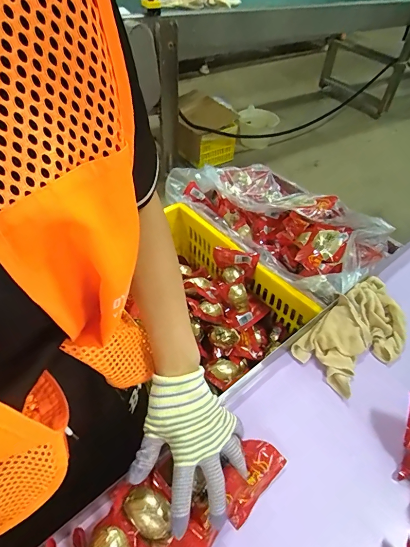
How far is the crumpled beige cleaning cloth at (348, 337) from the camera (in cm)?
58.2
